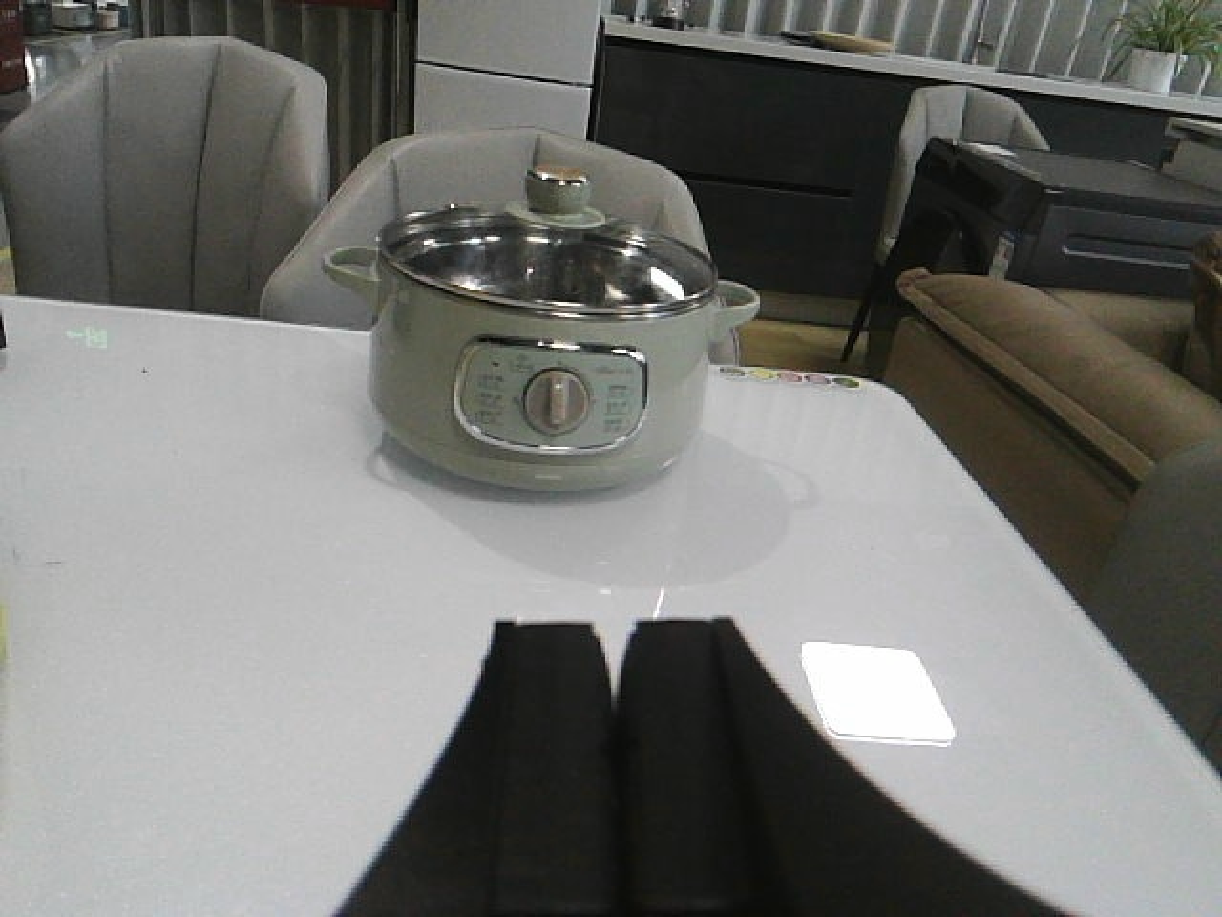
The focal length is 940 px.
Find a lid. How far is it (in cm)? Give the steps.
Location: (554, 266)
Edges: (379, 241), (715, 281)
Span in the image = sqrt((715 - 379)^2 + (281 - 241)^2) = 338 px
Actual span: about 22.8 cm
Depth = focal length * actual span / span in the image = 940 * 22.8 / 338 = 63.4 cm
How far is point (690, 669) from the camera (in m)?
0.106
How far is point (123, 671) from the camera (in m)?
0.445
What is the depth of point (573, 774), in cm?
8.8
